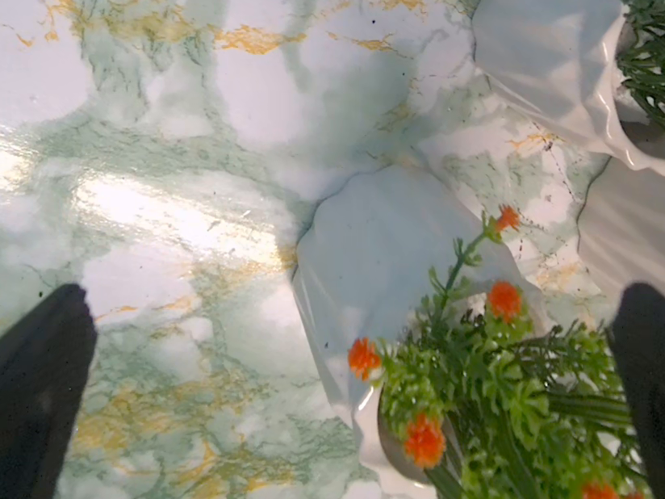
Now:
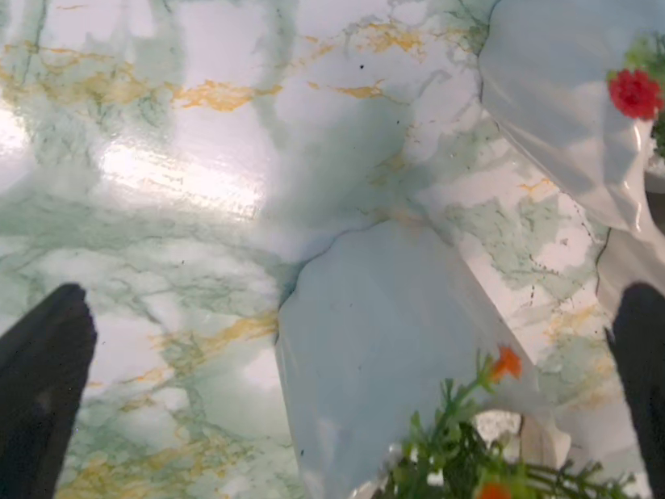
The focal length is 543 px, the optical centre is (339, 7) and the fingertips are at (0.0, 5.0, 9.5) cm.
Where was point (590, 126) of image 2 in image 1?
[567, 52]
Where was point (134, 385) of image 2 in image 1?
[164, 312]
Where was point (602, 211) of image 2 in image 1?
[579, 131]
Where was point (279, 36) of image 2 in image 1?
out of view
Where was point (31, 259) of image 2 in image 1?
[83, 181]
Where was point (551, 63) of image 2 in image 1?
[534, 10]
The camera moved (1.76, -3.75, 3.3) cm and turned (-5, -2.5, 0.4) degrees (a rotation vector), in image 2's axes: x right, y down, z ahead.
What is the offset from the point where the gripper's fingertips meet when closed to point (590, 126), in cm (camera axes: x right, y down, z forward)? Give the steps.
Match in image 1: (567, 52)
Lens distortion: small
Corrected for the turn = (567, 52) rotated by (5, 2.5, -0.4) degrees = (595, 3)
Parallax in y = 3 - 126 = -123 px
Pixels from centre = 3 - 7 = -4 px
Depth = (focal length × move down - pixels from centre × move ahead) / parallax = (543 × (-3.75) - (-4) × 3.3) / (-123) = (-2036.25 - (-13.2)) / (-123) = -2023.05 / (-123) = 16.4 cm
Right of the camera ≈ 7.6 cm
Down from the camera ≈ 3.4 cm
Offset = (right, down, depth) - fingertips = (7.6, 3.4, 16.4) - (0.0, 5.0, 9.5) = (7.6, -1.6, 6.9) cm
Between the fingers? no
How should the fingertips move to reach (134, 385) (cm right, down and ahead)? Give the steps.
Match in image 1: (164, 312)
Lens distortion: small
Corrected for the turn = (164, 312) rotated by (5, 2.5, -0.4) degrees = (199, 250)
Parallax in y = 250 - 385 = -135 px
Pixels from centre = 250 - 7 = 243 px
Depth = (focal length × move down - pixels from centre × move ahead) / parallax = (543 × (-3.75) - 243 × 3.3) / (-135) = (-2036.25 - 801.9) / (-135) = -2838.15 / (-135) = 21.0 cm
Right of the camera ≈ -8.0 cm
Down from the camera ≈ 13.8 cm
Offset = (right, down, depth) - fingertips = (-8.0, 13.8, 21.0) - (0.0, 5.0, 9.5) = (-8.0, 8.8, 11.5) cm
Between the fingers? no
